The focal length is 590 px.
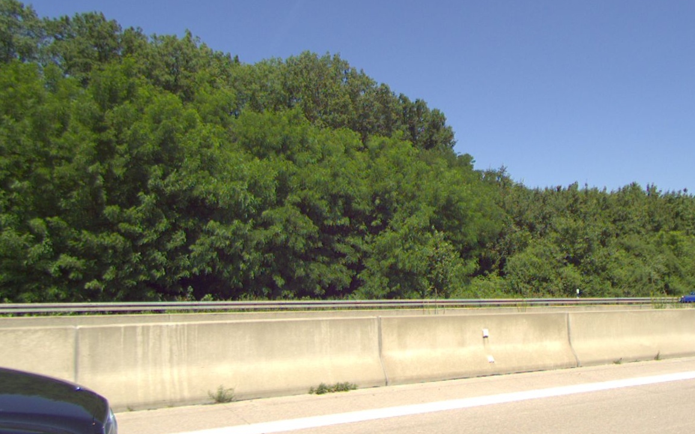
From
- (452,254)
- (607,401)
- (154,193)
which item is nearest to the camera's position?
(607,401)

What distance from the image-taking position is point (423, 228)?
41.0 meters

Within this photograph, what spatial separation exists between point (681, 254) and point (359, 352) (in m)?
51.2

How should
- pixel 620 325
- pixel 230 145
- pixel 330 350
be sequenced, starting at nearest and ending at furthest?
1. pixel 330 350
2. pixel 620 325
3. pixel 230 145

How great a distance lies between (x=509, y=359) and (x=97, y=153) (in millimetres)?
22753

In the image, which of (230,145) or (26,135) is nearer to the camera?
(26,135)

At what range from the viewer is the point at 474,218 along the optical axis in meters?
41.9

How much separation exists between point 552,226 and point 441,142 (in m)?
26.1

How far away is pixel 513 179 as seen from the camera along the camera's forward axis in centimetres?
7184

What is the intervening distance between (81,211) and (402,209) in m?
18.6

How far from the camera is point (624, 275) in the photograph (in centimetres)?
4451

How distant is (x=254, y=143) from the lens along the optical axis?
3667 cm

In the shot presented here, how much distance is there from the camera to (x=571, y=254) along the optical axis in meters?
43.8

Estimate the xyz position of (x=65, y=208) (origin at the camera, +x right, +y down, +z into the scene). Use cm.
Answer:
(-1244, -31, 2663)

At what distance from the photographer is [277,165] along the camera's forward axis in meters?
32.5

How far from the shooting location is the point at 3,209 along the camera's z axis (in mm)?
24845

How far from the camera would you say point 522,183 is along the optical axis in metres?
72.6

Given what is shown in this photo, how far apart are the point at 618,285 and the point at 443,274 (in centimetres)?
1552

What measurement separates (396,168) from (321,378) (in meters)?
32.0

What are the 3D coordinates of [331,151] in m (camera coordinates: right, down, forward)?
(-0.96, -3.85, 36.87)

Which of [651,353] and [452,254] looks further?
[452,254]

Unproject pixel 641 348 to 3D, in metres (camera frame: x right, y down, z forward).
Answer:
(5.03, 2.15, 9.84)

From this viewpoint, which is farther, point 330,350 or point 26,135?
point 26,135
